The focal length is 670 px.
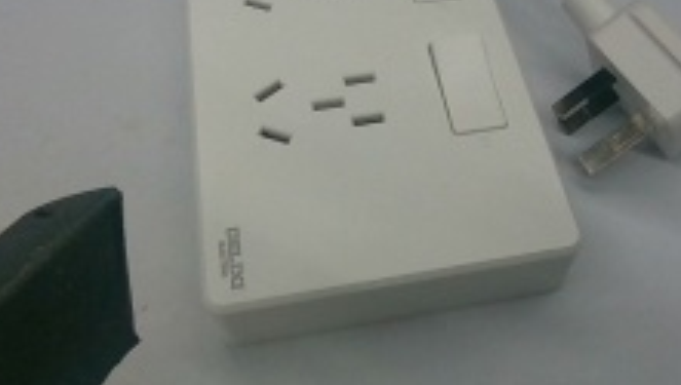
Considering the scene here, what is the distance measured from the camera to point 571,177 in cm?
18.3

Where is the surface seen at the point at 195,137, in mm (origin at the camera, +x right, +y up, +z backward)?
(-36, 14, -166)

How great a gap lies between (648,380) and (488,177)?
0.061 m

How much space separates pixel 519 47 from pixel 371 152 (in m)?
0.074

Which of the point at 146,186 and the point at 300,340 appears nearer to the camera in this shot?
the point at 300,340

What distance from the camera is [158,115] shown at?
199 millimetres

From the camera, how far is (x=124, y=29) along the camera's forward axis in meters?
0.216

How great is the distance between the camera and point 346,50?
177 mm

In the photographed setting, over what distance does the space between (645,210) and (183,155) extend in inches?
5.05

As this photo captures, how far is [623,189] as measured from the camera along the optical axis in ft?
0.593

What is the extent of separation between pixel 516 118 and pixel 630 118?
0.121 ft

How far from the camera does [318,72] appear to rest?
0.570ft

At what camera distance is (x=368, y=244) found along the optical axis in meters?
0.151

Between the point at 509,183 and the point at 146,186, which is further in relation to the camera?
the point at 146,186

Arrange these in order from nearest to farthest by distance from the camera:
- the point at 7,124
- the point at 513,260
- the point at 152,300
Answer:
the point at 513,260 → the point at 152,300 → the point at 7,124

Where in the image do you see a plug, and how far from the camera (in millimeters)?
[651,93], 160 millimeters

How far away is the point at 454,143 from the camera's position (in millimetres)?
162

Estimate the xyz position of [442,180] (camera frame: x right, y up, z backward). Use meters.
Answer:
(0.024, 0.003, -0.157)
